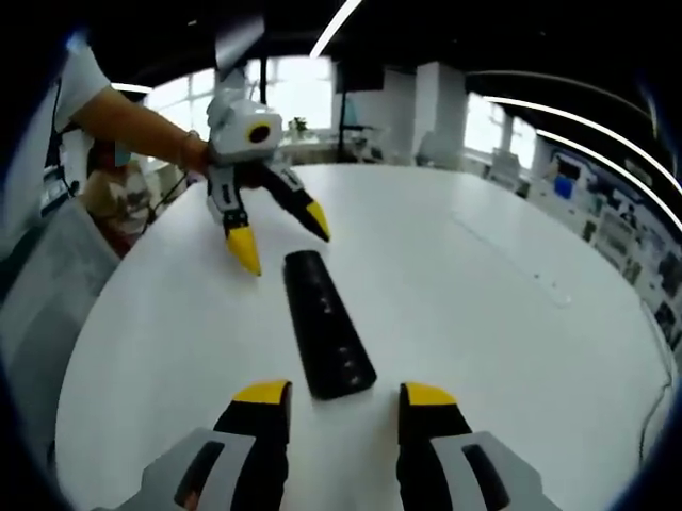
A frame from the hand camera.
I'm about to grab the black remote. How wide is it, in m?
0.040
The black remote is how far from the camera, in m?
0.129
